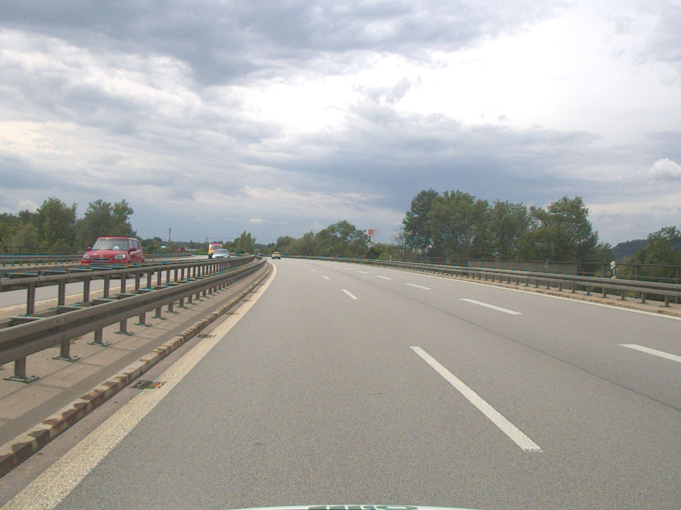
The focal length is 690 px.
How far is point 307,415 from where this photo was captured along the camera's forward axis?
6.38m

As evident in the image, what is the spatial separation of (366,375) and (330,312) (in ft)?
30.1

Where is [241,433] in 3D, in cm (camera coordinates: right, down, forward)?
(-83, 143, 574)

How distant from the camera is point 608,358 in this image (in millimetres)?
9990

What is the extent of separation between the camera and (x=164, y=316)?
44.0ft

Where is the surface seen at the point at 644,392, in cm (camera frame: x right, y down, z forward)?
(331, 143, 758)

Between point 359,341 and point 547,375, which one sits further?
point 359,341

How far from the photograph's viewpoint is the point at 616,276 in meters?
22.4

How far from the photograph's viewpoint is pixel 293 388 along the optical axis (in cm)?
761

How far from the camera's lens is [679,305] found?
18.9 meters

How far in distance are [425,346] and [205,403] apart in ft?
16.9

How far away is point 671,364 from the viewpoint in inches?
372

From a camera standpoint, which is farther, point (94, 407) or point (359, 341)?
point (359, 341)

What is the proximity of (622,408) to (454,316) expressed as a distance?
9.60 m

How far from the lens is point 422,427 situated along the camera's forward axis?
5.99 metres

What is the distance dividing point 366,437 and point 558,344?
273 inches

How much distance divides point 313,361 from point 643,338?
6.22m

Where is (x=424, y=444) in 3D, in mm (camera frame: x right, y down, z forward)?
(656, 1421, 5421)

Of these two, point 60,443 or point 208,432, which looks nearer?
point 60,443

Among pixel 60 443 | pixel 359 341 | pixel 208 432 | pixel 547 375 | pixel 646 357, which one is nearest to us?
pixel 60 443

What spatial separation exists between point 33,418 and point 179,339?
533 centimetres

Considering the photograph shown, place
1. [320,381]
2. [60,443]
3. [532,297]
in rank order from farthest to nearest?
1. [532,297]
2. [320,381]
3. [60,443]

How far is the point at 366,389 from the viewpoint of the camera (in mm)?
7635
